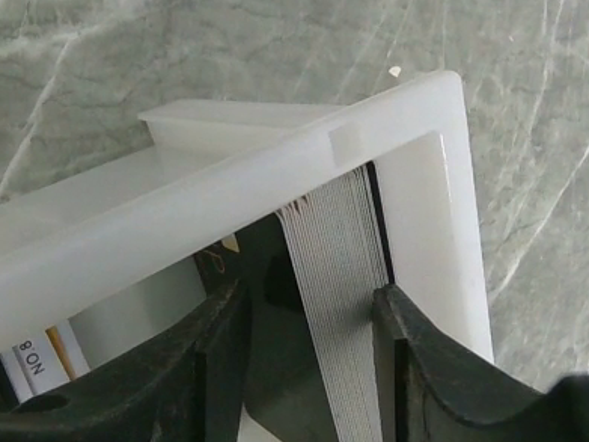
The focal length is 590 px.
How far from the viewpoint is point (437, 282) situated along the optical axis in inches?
5.65

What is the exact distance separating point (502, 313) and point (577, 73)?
0.429 ft

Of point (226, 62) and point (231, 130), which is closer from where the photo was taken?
point (231, 130)

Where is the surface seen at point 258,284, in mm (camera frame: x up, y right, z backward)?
(-16, -9, -148)

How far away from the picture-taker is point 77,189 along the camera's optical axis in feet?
0.472

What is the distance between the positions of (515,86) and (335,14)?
0.370 ft

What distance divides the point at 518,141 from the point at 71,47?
0.206 metres

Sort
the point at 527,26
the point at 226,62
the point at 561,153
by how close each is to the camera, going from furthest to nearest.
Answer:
the point at 561,153 → the point at 527,26 → the point at 226,62

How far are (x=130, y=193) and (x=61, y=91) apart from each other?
0.135ft

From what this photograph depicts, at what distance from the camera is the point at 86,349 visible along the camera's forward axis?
166mm

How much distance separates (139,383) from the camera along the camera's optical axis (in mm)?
85

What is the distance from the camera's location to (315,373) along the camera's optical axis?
0.145m

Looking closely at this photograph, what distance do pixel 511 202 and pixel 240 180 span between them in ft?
0.715

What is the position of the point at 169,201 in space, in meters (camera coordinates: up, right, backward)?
(0.003, -0.019, -0.090)

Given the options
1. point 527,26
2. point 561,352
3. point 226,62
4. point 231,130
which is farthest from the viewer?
point 561,352

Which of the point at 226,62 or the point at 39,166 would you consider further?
the point at 226,62

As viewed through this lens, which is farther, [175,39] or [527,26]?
[527,26]

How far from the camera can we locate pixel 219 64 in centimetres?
17.6

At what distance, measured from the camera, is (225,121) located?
133mm

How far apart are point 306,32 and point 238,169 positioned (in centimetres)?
11.1

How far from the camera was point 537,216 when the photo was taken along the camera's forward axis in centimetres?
29.9

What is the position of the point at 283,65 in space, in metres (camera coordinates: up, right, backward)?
(0.050, -0.003, -0.190)

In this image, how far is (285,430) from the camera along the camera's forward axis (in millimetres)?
178
